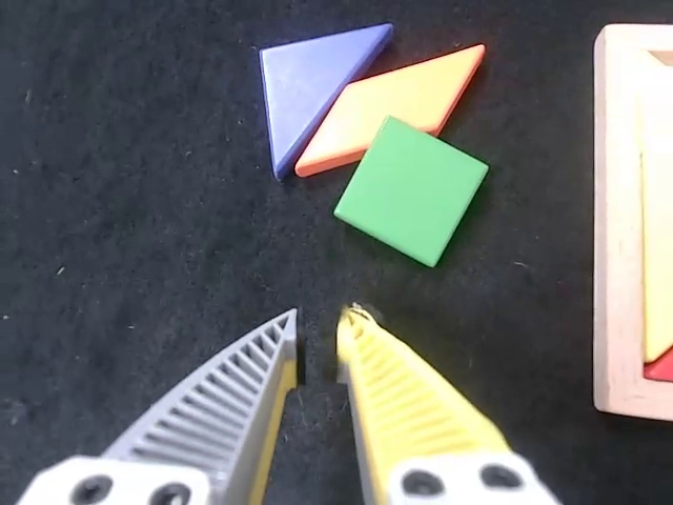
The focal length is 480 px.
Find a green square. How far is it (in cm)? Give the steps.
Location: (410, 192)
Endpoints: (383, 241), (438, 140)
Size in pixels = sqrt((438 - 383)^2 + (241 - 140)^2) = 115 px
Real size ≈ 3.4 cm
Depth = focal length * real size / size in pixels = 480 * 3.4 / 115 = 14.2 cm
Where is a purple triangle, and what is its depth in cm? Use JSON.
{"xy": [307, 73], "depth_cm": 16.0}
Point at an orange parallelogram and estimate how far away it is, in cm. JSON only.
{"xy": [419, 94], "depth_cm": 15.5}
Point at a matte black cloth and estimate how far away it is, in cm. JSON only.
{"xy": [153, 237], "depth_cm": 16.4}
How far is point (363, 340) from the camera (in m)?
0.123
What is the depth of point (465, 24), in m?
0.167
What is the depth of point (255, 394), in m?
0.101
